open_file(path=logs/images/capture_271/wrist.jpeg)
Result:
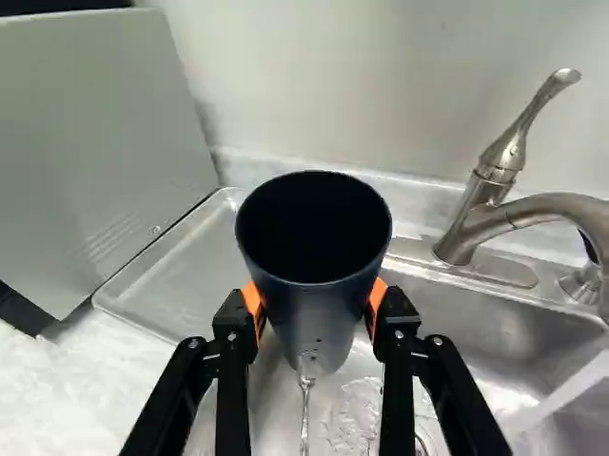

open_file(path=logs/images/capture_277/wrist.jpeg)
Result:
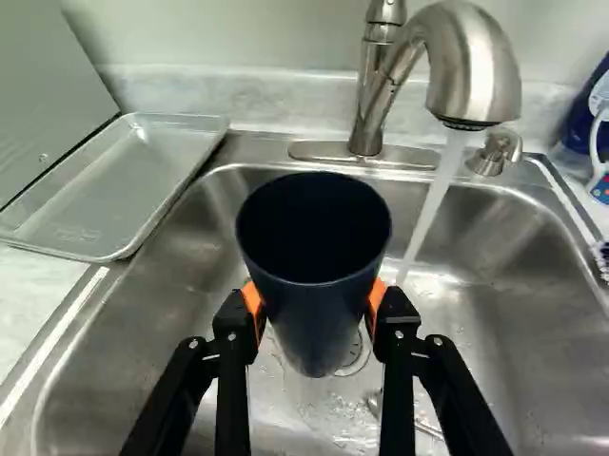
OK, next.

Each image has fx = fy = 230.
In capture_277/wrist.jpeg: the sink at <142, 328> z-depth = 28.4 centimeters
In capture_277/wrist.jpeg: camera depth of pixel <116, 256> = 24.5 centimeters
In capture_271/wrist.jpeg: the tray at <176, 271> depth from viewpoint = 37.2 centimeters
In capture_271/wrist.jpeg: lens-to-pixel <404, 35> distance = 30.5 centimeters
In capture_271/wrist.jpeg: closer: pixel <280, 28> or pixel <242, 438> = Pixel <242, 438>
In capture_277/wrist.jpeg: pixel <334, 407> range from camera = 35.5 centimeters
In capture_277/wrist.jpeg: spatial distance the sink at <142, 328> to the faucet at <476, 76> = 40.1 centimeters
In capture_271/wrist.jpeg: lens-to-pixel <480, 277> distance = 35.6 centimeters
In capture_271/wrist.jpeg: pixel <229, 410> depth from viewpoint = 8.8 centimeters
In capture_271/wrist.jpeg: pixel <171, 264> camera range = 38.1 centimeters
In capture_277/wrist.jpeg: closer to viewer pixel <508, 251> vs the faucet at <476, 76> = The faucet at <476, 76>
